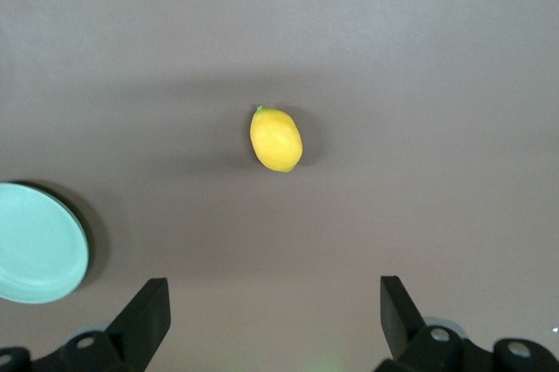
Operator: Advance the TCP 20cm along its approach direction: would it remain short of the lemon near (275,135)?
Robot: yes
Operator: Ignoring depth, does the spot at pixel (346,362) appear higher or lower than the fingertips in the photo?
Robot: lower
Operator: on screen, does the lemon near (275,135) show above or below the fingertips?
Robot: above
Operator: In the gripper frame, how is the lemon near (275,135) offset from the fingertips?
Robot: left 1.6cm; up 4.5cm; forward 28.7cm
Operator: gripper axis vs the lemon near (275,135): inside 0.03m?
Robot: no
